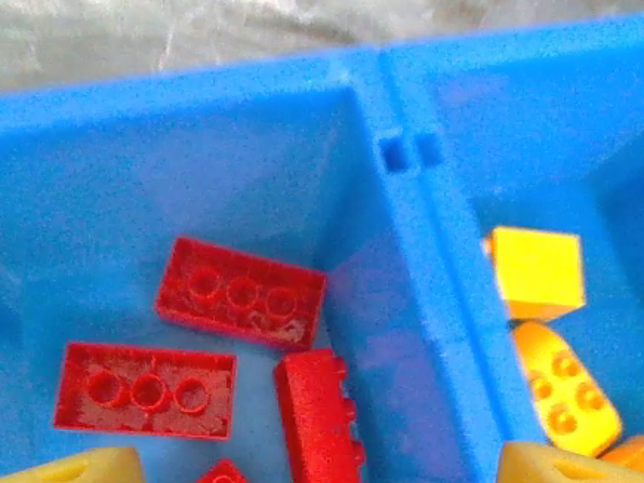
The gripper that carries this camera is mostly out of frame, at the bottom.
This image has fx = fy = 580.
You're trying to reach the blue bin @ (3, 228). Move left or right?
Answer:
left
What distance along the pointing axis separates the jaws from the blue bin @ (3, 228)? (Unit: centimeters) Leave out the unit.
Answer:
11.1
